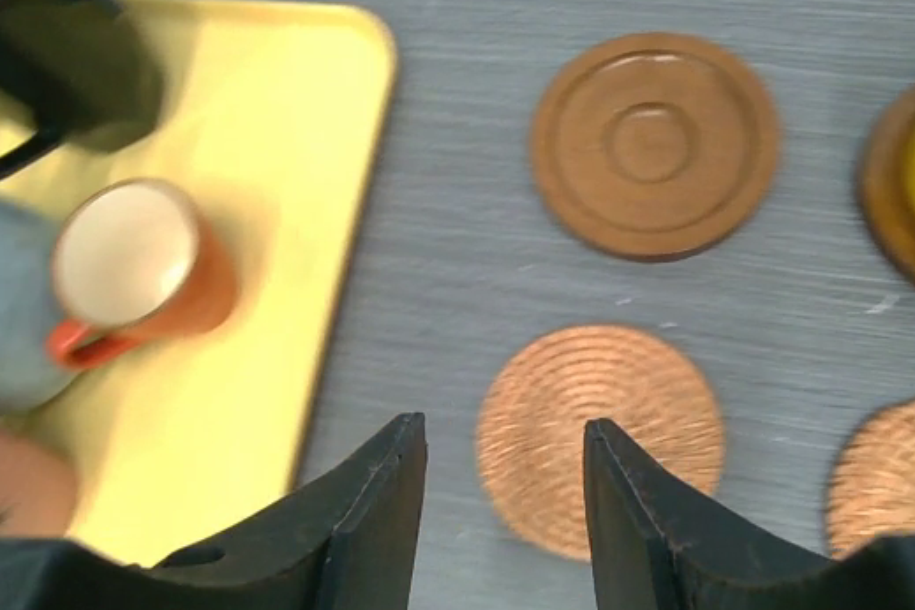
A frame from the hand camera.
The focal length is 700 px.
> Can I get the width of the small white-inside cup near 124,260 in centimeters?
Approx. 6.5cm
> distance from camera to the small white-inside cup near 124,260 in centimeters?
Approx. 27.9cm
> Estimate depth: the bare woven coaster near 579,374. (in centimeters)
Approx. 29.0cm
